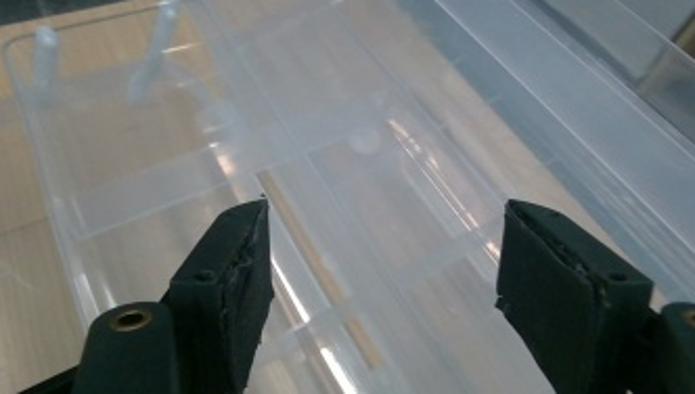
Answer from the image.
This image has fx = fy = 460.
in the picture how much farther away the point at [97, 149] is than the point at [99, 340]
Measure in inches. No need to be exact.
=> 11 in more distance.
how far apart the point at [97, 149] and the point at [99, 340]
Measure in inches. No need to be exact.
=> I get 13 in.
the depth at the point at [126, 206] (inches)? No need to be exact.
=> Close to 13 in.
Work out how far the point at [241, 187] is from the camera's viewpoint. Measure in inches. No need to be exact.
=> It's 14 in away.
